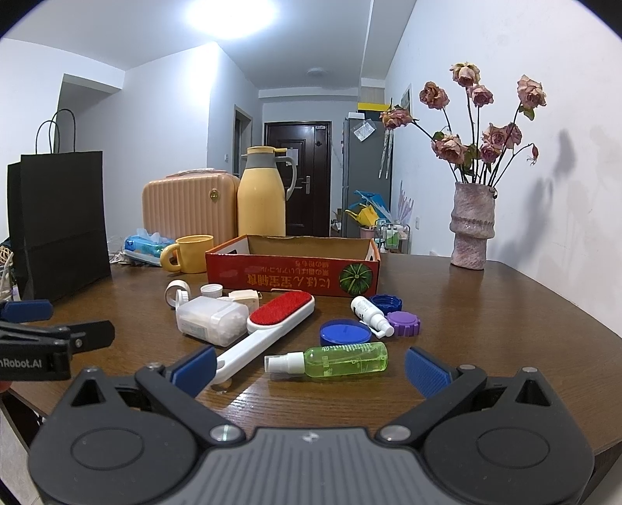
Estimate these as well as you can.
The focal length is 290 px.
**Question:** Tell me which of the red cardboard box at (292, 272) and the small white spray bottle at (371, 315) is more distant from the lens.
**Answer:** the red cardboard box

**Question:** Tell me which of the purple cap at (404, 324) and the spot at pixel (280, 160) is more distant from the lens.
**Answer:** the spot at pixel (280, 160)

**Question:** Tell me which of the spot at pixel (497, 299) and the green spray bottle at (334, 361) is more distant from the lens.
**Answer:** the spot at pixel (497, 299)

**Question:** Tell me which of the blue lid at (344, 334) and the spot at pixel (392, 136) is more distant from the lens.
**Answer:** the spot at pixel (392, 136)

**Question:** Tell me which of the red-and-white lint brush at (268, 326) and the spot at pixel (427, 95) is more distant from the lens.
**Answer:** the spot at pixel (427, 95)

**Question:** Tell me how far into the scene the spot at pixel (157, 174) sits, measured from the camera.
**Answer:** 109.1 inches

